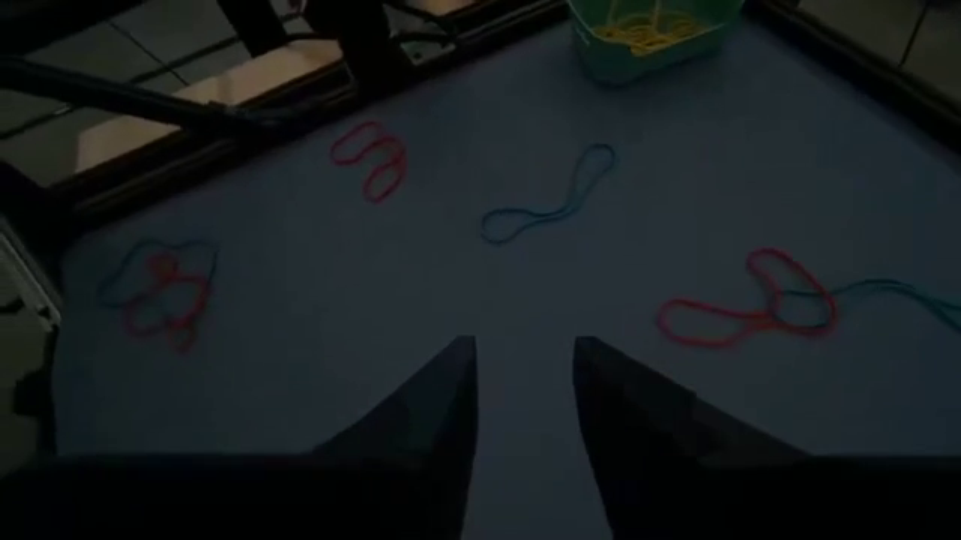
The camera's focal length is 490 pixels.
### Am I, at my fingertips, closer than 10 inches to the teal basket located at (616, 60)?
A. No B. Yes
A

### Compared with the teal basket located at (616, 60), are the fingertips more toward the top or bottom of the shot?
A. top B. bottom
B

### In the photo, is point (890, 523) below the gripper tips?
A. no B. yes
B

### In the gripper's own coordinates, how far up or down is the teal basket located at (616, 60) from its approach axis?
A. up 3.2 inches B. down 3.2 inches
A

